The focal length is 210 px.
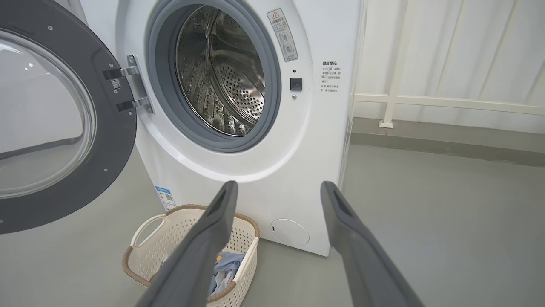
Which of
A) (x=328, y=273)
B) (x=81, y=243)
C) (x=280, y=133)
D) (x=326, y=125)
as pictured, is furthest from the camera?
(x=81, y=243)

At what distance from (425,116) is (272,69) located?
1.067 m

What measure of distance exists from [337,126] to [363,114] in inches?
35.22

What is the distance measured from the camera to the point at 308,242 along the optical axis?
0.530 metres

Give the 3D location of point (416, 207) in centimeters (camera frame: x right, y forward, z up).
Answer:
(48.7, 69.1, -18.0)

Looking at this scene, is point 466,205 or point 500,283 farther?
point 466,205

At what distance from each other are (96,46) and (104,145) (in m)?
0.204

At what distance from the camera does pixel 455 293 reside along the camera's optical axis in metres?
0.455

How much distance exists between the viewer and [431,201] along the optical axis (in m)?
0.711

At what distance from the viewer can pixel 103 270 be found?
56.8 centimetres

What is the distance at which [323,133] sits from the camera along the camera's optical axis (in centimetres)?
37.3

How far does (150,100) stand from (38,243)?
2.130 ft

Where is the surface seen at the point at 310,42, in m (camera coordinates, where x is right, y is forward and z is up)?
(0.060, 0.312, 0.165)

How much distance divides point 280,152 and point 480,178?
0.881 m

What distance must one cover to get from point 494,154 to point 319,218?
956 mm

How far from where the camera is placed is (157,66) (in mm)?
465

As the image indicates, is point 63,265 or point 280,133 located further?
point 63,265

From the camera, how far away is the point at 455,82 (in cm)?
90.6

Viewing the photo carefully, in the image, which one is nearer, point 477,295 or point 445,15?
point 477,295

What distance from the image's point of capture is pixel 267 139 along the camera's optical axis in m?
0.449

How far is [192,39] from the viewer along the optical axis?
0.546m

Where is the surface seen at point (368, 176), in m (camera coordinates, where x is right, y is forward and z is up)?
(0.403, 0.858, -0.093)

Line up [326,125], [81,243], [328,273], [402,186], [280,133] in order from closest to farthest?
[326,125], [280,133], [328,273], [81,243], [402,186]
